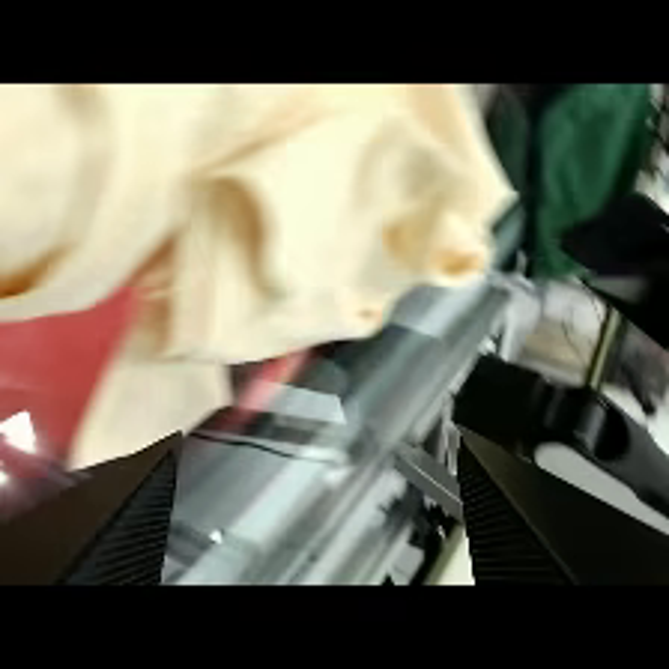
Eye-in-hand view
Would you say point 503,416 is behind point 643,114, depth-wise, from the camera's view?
nope

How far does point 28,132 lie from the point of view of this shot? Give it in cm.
roughly 21.6cm

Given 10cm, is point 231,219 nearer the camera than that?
nope

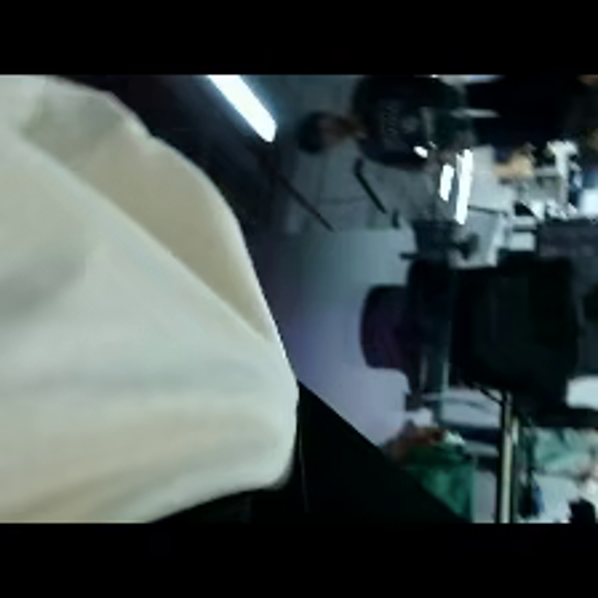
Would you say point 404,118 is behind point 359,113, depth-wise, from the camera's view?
yep

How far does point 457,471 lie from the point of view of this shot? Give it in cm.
roughly 117.5cm

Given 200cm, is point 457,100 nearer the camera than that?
yep

